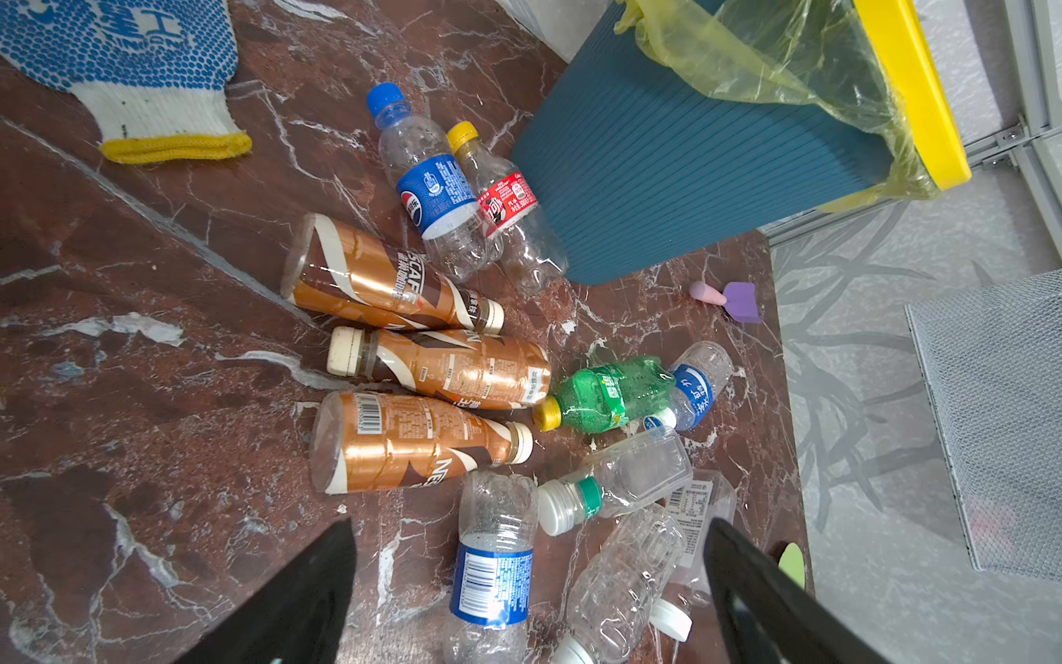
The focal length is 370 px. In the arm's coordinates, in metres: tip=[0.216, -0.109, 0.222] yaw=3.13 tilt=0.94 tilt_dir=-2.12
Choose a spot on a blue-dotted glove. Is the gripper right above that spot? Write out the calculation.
Blue-dotted glove: pixel (141, 58)
Spot straight below the gripper: (362, 494)
Offset right in the picture ~ -0.157 m
Offset up in the picture ~ 0.252 m
Picture right, in the arm's axes = (cos(yaw), sin(yaw)) = (cos(3.13), sin(3.13)) = (-1.000, 0.012)
Picture up, in the arm's axes = (-sin(yaw), cos(yaw)) = (-0.012, -1.000)
Move = offset right * picture right + offset up * picture up = -0.157 * (-1.000, 0.012) + 0.252 * (-0.012, -1.000) = (0.154, -0.254) m
New position = tip + move = (0.216, -0.109) + (0.154, -0.254) = (0.370, -0.363) m
Distance to move = sqrt(0.154**2 + (-0.254)**2) = 0.297 m
Lined up (within 0.02 m)? 0.297 >= 0.02, so no
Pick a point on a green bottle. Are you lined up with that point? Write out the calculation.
Green bottle: pixel (610, 395)
Spot straight below the gripper: (362, 494)
Offset right in the picture ~ 0.216 m
Offset up in the picture ~ 0.073 m
Picture right, in the arm's axes = (cos(yaw), sin(yaw)) = (cos(3.13), sin(3.13)) = (-1.000, 0.012)
Picture up, in the arm's axes = (-sin(yaw), cos(yaw)) = (-0.012, -1.000)
Move = offset right * picture right + offset up * picture up = 0.216 * (-1.000, 0.012) + 0.073 * (-0.012, -1.000) = (-0.217, -0.070) m
New position = tip + move = (0.216, -0.109) + (-0.217, -0.070) = (-0.001, -0.179) m
Distance to move = sqrt((-0.217)**2 + (-0.070)**2) = 0.228 m
Lined up (within 0.02 m)? 0.228 >= 0.02, so no
